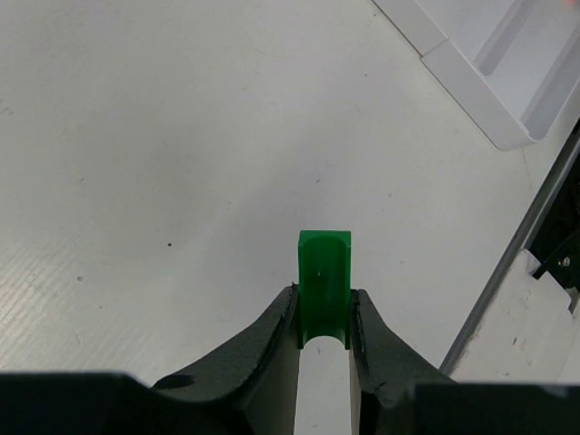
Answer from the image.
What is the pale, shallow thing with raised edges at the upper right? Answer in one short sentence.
It looks like a white plastic tray or box, only partly in view.
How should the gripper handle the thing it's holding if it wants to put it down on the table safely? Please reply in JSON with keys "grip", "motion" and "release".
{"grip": "keep steady, moderate pressure on both sides", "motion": "lower it slowly until it touches the surface", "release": "open the fingers gently once it is resting stably"}
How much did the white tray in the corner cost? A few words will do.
Can't tell from the photo.
Estimate depth: the dark green lego @ x=323, y=280. Use cm. Answer in a sentence.
From the lens, the dark green lego @ x=323, y=280 is about 14 cm away.
How far does the dark green lego @ x=323, y=280 extend at its longest, in cm? Answer in a sentence.
The longest visible dimension of the dark green lego @ x=323, y=280 is 3 cm.
